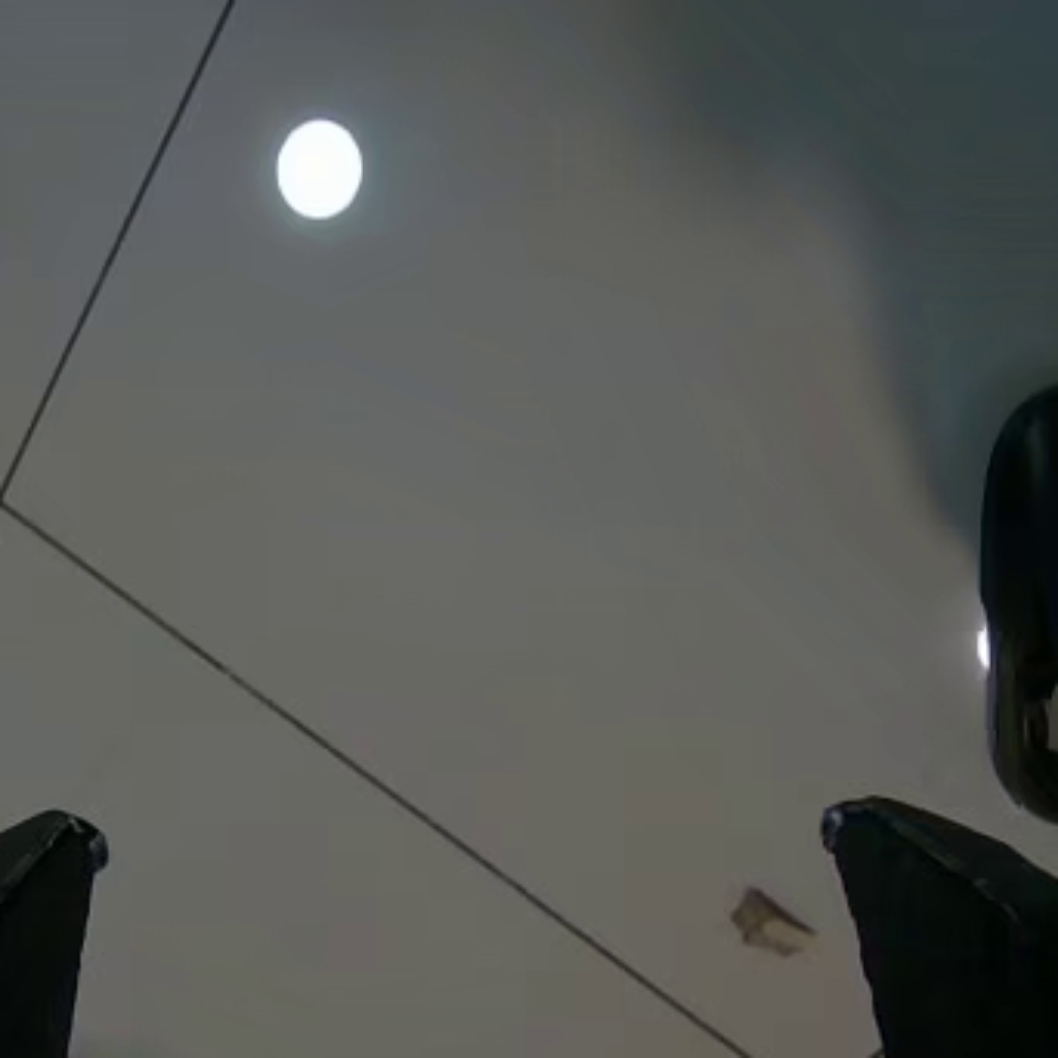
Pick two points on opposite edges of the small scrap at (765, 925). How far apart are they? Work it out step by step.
Physical span ~ 4.3 cm
Edge pixels: (737, 904), (798, 951)
Span in the image = sqrt((798 - 737)**2 + (951 - 904)**2) = 77 px
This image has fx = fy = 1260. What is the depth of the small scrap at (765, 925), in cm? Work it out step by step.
Depth = focal length * physical span / span in the image = 1260 * 4.3 / 77 = 70.4 cm
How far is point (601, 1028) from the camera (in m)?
0.73
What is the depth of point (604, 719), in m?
0.66
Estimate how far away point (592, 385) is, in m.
0.59
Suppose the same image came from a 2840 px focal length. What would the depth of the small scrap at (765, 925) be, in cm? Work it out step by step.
Depth = focal length * physical span / span in the image = 2840 * 4.3 / 77 = 158.6 cm
